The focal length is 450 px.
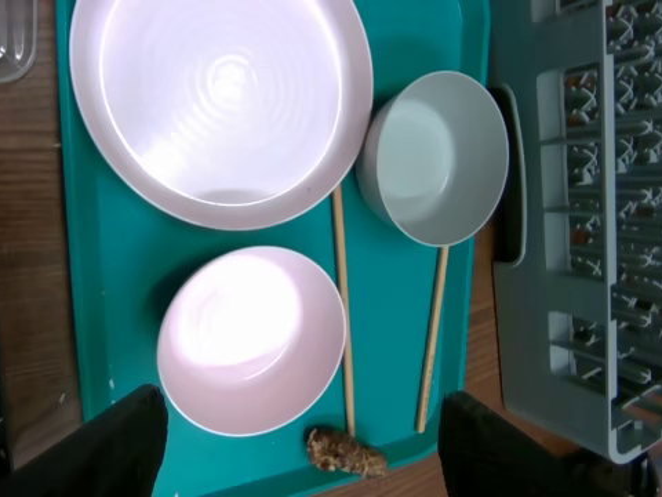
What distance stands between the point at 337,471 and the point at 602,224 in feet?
0.896

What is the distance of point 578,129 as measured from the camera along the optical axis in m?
0.328

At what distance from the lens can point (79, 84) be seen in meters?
0.225

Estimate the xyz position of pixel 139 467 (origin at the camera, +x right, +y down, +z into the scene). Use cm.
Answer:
(-3.5, 4.1, 8.0)

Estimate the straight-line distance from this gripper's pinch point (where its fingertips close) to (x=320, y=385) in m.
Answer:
0.208

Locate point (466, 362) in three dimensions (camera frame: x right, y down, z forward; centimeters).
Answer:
(12.6, 10.6, 42.5)

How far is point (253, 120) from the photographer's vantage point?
0.291 metres

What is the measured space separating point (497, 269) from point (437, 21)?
21.7cm

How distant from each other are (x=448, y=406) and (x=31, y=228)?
25.2cm

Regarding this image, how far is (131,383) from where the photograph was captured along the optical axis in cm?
28.2

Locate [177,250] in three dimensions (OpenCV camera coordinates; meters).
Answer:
(-0.099, 0.001, 0.283)

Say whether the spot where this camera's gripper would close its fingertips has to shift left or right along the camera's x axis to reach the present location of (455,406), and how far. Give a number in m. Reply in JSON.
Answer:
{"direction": "right", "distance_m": 0.031}

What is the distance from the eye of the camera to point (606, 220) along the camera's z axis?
1.066ft

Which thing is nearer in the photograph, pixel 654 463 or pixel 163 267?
pixel 163 267

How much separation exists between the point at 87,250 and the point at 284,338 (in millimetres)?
143

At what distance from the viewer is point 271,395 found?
0.301 meters

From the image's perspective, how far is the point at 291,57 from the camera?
0.966ft

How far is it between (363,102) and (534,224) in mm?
177

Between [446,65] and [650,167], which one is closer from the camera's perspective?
[446,65]

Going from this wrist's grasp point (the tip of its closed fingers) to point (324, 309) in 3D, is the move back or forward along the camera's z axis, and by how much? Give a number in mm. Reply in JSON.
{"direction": "forward", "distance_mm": 206}

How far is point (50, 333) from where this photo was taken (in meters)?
0.258

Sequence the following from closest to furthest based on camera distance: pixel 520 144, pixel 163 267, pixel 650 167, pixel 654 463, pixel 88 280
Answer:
pixel 88 280 < pixel 163 267 < pixel 520 144 < pixel 650 167 < pixel 654 463

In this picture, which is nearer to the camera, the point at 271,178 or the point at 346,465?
the point at 271,178

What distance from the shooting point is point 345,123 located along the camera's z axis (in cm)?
31.4

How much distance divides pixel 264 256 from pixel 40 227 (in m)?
0.131

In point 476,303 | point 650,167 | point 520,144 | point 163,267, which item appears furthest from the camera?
point 650,167

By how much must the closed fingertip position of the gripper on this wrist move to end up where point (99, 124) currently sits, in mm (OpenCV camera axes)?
(-120, -101, 142)
